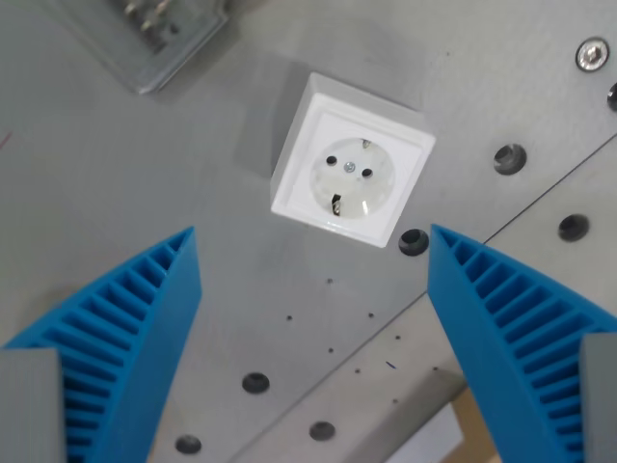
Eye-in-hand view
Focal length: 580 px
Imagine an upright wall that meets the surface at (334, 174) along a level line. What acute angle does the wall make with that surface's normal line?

6°

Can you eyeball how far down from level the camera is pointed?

65°

